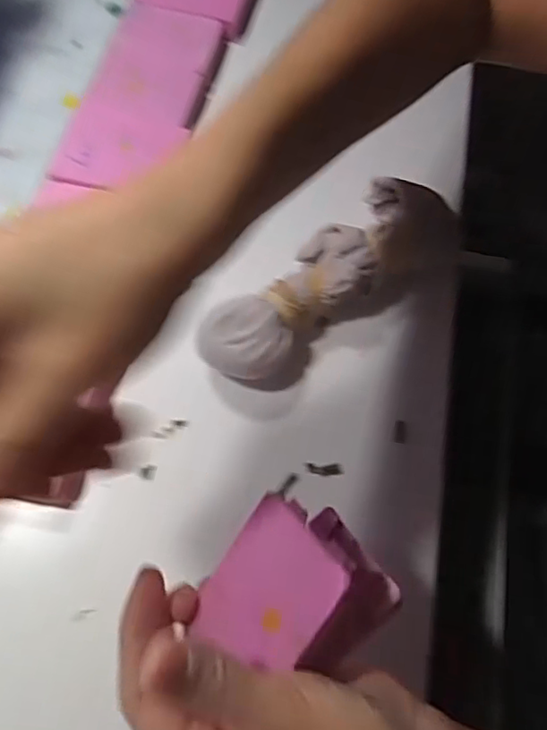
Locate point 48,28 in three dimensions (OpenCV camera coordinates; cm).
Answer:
(-16.2, -24.3, 40.6)

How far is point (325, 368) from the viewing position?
341mm

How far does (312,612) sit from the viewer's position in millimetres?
204

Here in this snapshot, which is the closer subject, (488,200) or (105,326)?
(105,326)

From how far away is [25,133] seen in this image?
1.240 feet

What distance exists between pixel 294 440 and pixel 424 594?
3.87 inches

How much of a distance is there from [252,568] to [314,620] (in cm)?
3.0

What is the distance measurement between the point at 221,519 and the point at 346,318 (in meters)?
0.133

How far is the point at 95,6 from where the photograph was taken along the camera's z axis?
1.370ft

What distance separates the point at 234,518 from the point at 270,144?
0.202 m

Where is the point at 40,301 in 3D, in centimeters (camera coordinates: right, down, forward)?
(-5.8, -1.6, 14.8)

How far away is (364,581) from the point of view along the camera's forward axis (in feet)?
0.760

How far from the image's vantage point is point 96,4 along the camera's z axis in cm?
41.9

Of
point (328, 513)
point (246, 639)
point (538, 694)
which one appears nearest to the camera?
point (246, 639)

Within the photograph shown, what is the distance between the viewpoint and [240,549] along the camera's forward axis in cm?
22.4

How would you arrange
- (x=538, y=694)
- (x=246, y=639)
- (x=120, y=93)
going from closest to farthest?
1. (x=246, y=639)
2. (x=120, y=93)
3. (x=538, y=694)

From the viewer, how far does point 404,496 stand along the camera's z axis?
0.318m

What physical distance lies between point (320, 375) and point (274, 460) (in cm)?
5.5

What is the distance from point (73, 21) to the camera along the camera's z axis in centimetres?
41.0

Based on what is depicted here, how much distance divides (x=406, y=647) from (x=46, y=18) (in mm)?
462

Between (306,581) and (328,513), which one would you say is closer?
(306,581)

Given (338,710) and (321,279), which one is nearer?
(338,710)

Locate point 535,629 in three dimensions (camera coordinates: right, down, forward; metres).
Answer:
(0.191, 0.190, 0.442)
